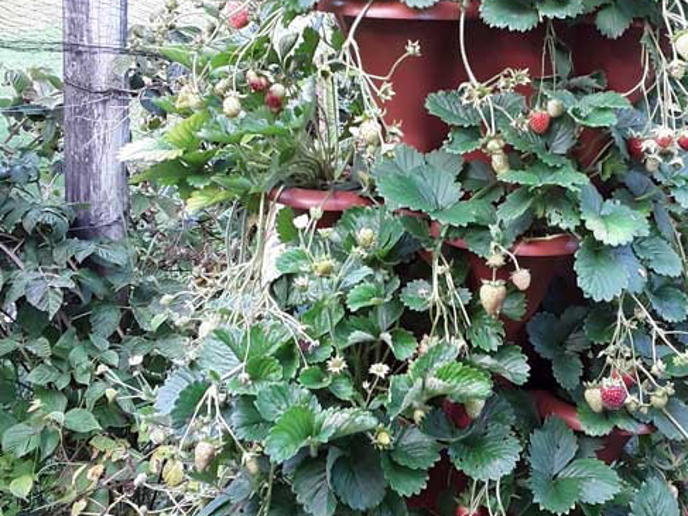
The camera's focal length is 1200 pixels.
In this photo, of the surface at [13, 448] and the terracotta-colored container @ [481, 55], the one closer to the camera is the terracotta-colored container @ [481, 55].
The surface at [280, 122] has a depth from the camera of 98 cm.
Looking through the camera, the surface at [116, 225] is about 183 cm away.
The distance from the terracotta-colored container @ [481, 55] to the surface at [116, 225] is 104 cm.
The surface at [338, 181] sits 99 cm from the camera.
